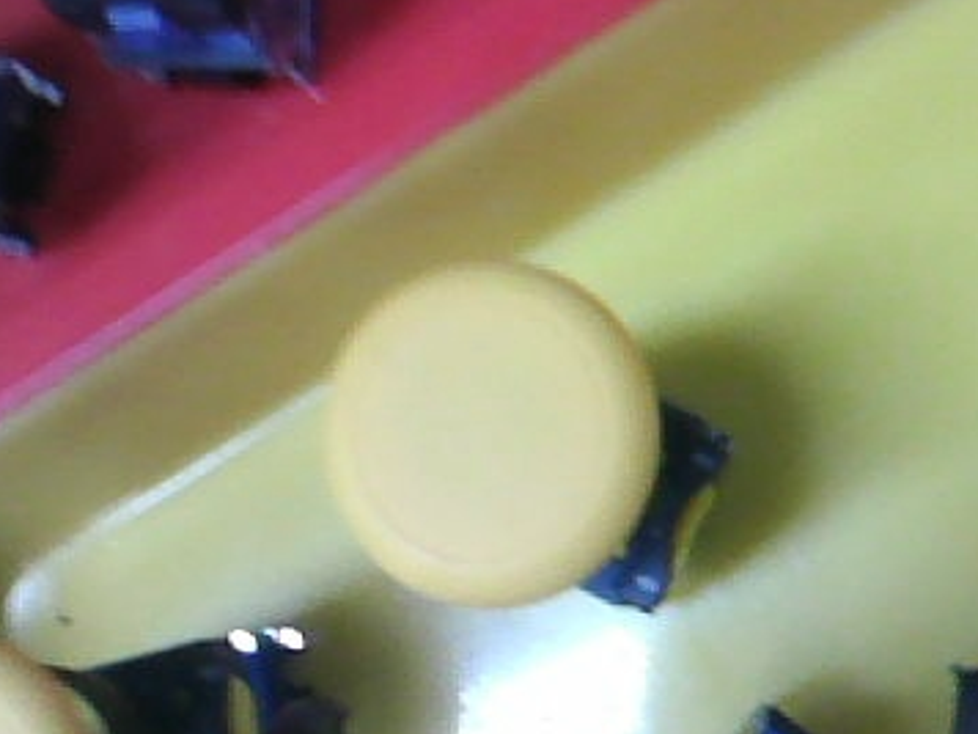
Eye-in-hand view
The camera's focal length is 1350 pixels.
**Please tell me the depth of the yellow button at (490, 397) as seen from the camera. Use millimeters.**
about 148 mm

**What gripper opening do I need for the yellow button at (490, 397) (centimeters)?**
about 3.7 cm

